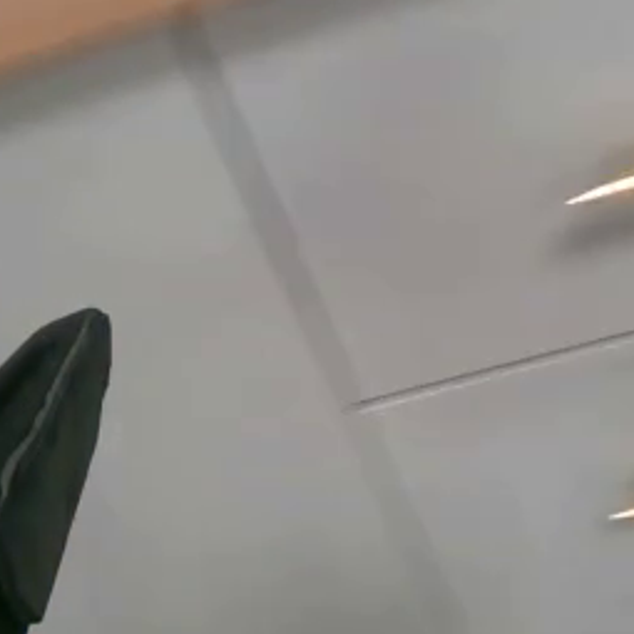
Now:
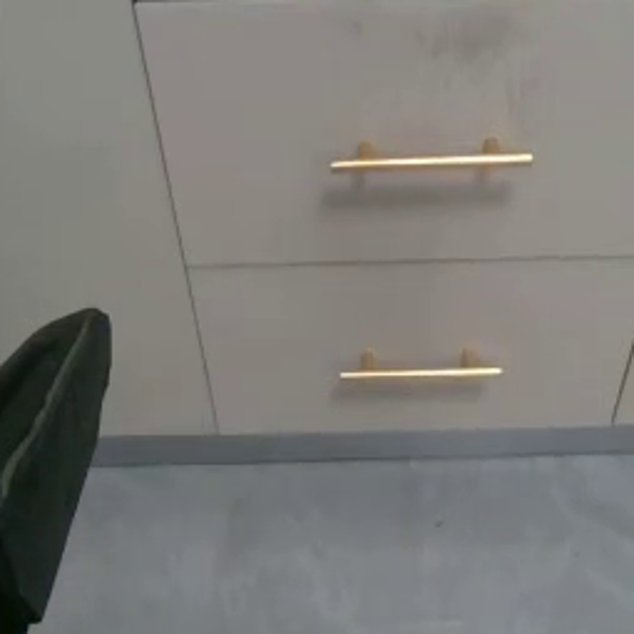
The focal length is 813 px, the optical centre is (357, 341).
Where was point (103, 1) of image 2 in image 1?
[348, 463]
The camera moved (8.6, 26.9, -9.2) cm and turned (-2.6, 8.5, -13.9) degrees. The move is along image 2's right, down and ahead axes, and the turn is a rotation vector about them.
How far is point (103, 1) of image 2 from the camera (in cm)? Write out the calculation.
Same point in image 1: (348, 463)
Lens distortion: small
Corrected for the turn = (348, 463) rotated by (2.6, -8.5, 13.9) degrees = (203, 407)
Parallax in y = 407 - 1 = 406 px
Pixels from centre = 407 - 341 = 66 px
Depth = (focal length · move down - pixels from centre · move ahead) / parallax = (813 · 26.9 - 66 · (-9.2)) / 406 = (21869.7 - (-607.2)) / 406 = 22476.9 / 406 = 55.4 cm
